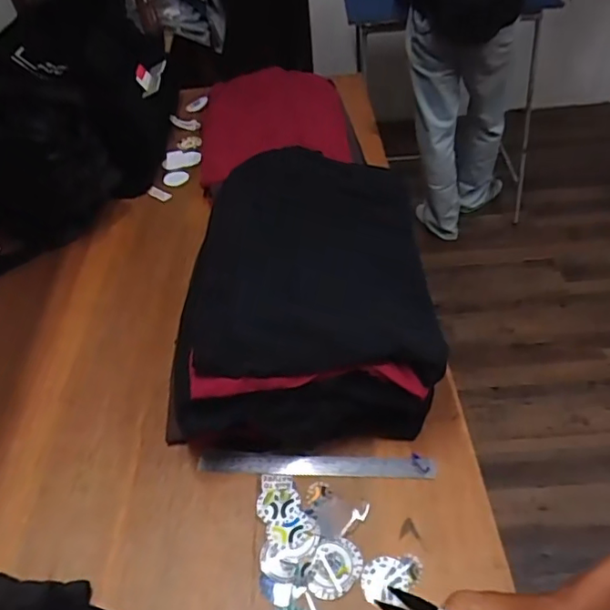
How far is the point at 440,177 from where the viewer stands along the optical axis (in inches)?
78.81

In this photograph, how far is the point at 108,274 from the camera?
3.525 feet

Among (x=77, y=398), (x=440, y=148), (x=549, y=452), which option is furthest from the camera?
(x=440, y=148)

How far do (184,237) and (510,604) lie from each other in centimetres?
89.9

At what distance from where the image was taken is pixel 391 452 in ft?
2.592

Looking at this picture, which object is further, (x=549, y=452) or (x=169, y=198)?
(x=549, y=452)

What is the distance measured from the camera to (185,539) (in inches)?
28.46

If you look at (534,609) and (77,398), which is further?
(77,398)

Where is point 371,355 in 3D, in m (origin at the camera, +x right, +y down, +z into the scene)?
(0.084, 0.064, 0.725)

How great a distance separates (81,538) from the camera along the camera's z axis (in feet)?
2.422

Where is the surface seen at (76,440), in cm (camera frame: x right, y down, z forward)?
(-33.5, 19.9, 83.7)

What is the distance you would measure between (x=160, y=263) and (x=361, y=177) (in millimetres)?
418

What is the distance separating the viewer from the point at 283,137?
144.0 centimetres

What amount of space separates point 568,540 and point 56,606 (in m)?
1.268

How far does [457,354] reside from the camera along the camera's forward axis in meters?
1.823

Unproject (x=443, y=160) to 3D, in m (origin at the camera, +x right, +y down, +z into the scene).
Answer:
(0.484, -0.503, 1.986)

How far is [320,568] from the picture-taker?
0.688 meters

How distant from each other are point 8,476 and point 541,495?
129.9cm

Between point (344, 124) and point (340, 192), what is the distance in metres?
0.453

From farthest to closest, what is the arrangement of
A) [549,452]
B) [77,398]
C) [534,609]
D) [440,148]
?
1. [440,148]
2. [549,452]
3. [77,398]
4. [534,609]

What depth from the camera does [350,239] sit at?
936 mm

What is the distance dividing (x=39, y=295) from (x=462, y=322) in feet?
4.473

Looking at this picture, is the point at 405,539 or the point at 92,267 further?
the point at 92,267
